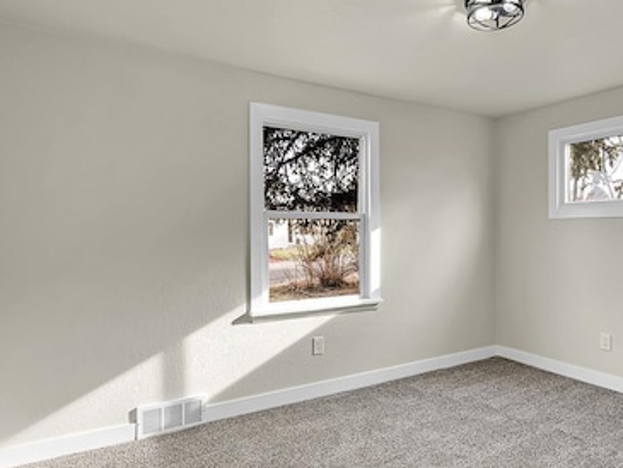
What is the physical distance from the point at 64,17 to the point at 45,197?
3.09ft

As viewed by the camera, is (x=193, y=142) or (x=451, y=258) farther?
(x=451, y=258)

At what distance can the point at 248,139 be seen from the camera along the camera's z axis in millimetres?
3340

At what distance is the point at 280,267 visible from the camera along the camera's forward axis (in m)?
3.58

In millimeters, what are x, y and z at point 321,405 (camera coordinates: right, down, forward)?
(88, 1217, 3428)

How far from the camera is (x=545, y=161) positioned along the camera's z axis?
160 inches

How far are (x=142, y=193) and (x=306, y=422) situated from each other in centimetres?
176

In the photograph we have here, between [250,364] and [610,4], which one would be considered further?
[250,364]

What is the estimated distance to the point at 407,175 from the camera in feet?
13.3

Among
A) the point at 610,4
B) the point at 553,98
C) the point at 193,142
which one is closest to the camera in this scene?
the point at 610,4

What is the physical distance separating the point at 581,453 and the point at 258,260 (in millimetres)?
2279

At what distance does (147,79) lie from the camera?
3026 mm

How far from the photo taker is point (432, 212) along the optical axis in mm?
4176

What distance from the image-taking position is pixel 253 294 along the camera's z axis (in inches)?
131

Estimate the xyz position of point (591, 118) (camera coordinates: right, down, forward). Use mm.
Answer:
(2254, -924, 3690)

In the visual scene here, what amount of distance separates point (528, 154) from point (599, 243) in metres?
1.03

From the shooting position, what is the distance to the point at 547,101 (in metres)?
3.93

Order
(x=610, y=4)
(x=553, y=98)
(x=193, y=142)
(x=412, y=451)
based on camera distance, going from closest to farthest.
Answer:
(x=610, y=4) → (x=412, y=451) → (x=193, y=142) → (x=553, y=98)

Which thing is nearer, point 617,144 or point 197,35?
point 197,35

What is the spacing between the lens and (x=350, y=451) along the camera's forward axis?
8.90 feet

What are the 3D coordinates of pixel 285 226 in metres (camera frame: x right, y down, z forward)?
(-0.17, -0.06, 3.60)

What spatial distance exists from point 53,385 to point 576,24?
11.3 ft

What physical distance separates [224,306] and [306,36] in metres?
1.76
